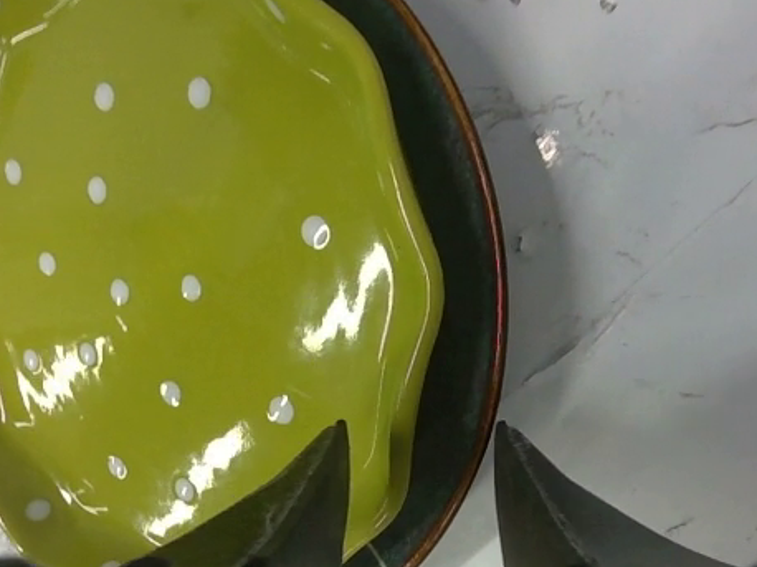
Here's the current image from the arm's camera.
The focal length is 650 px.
[request] How far does the camera sit from the plate seen at [174, 270] (centimetres)? Round it. Answer in a sentence.
[reply] It's about 18 cm away.
[request] Left or right: where is the plate seen at [174, 270] relative to the jaws? Tell me briefly.
[reply] Left, I think.
